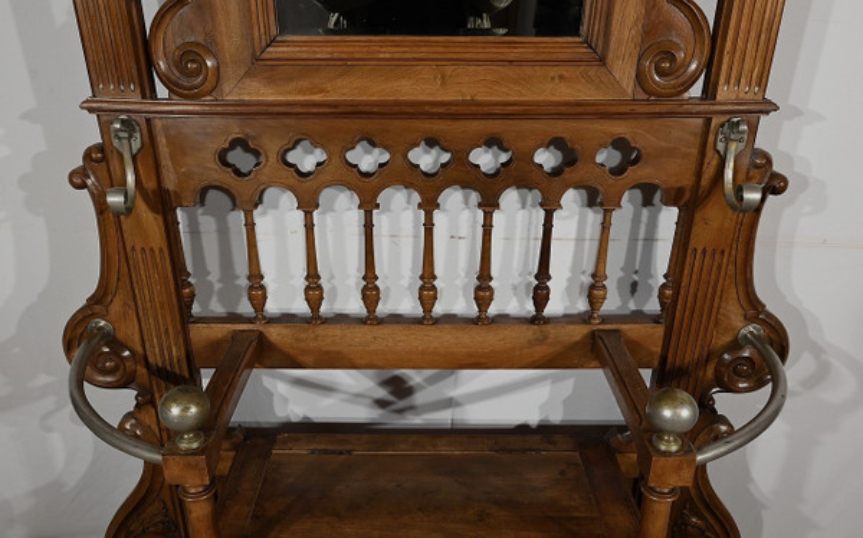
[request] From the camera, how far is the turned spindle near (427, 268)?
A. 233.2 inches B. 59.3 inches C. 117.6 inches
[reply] B.
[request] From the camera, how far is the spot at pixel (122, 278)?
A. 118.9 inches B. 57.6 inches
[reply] B.
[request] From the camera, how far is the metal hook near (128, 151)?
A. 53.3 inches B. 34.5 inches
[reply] A.
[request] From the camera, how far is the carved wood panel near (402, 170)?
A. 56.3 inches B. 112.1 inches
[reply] A.
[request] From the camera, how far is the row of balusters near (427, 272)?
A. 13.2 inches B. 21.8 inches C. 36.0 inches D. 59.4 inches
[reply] D.
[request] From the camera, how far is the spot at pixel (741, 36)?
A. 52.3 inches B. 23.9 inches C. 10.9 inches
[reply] A.
